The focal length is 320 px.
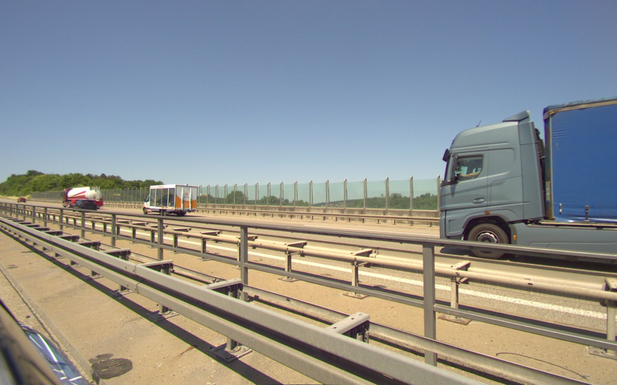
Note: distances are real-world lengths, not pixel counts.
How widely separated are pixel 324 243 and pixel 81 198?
176 ft

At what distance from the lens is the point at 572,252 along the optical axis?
25.5 ft

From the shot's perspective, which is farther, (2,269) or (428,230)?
(428,230)

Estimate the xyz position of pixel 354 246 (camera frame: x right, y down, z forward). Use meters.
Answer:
(1.75, 1.86, 11.11)

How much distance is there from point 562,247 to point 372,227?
15402mm

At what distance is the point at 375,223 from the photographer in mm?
25222

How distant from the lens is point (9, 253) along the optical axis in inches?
312

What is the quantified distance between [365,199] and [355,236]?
11.7 m

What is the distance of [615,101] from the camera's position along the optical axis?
7.42 metres

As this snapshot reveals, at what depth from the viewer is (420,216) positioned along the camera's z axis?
23342 mm

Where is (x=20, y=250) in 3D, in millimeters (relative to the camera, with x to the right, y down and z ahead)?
(-7495, 1522, 8484)

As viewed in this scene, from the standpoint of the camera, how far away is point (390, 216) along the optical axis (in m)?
24.8

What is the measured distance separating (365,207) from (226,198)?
19.8 meters

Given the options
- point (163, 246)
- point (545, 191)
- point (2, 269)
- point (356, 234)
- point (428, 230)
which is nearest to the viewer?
point (2, 269)

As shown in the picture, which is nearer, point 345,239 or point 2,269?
point 2,269

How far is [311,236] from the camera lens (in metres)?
14.5

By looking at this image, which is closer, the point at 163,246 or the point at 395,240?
the point at 163,246

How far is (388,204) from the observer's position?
25.0 meters

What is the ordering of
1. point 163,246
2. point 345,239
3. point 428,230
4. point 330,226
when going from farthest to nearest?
1. point 330,226
2. point 428,230
3. point 345,239
4. point 163,246

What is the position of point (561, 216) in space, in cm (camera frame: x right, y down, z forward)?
(631, 59, 784)

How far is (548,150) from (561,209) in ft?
4.90

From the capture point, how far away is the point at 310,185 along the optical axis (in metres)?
30.4

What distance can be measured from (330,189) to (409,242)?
54.8ft
